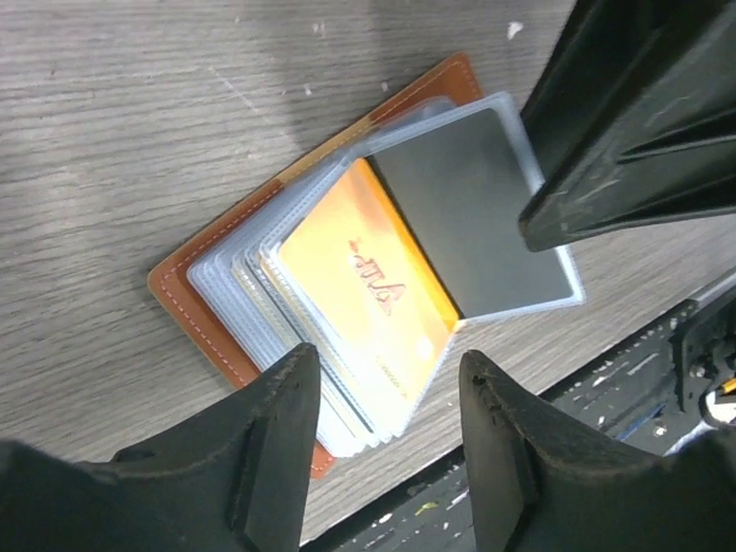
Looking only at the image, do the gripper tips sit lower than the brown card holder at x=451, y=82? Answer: yes
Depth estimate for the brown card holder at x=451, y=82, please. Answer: 8.7 inches
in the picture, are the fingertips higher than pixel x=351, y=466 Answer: yes
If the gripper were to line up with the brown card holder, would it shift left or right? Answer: right
